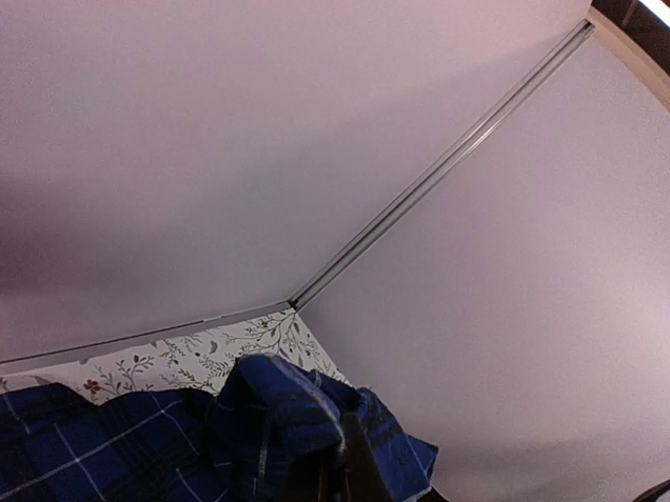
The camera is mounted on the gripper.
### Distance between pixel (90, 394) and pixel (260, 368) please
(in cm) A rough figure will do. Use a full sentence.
The vector from pixel (90, 394) to pixel (260, 368) has a length of 35 centimetres.

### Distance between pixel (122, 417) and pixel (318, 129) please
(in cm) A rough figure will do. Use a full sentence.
The vector from pixel (122, 417) to pixel (318, 129) has a length of 36 centimetres.

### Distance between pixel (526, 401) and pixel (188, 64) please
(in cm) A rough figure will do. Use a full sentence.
The vector from pixel (526, 401) to pixel (188, 64) has a length of 78 centimetres.

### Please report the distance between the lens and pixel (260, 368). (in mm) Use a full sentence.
Seen from the camera, pixel (260, 368) lies at a depth of 105 millimetres.

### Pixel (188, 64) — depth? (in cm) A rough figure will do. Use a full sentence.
The range from the camera to pixel (188, 64) is 18 centimetres.

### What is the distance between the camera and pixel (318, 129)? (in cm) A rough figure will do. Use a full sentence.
Pixel (318, 129) appears at a camera distance of 34 centimetres.

